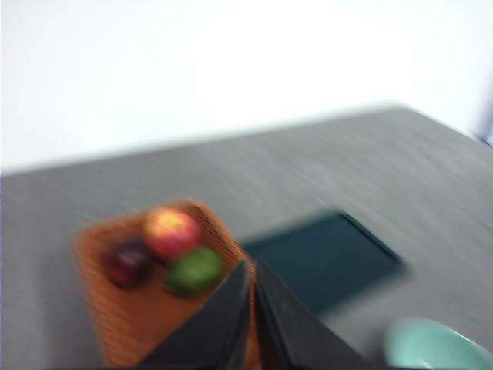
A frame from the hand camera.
To grasp the glossy dark purple fruit, the gripper must open about 61 mm.
The red apple located at (172, 233) is roughly 69 mm across.
The 3D distance between the glossy dark purple fruit located at (129, 260) and the red apple located at (172, 233) comes to 64 mm.
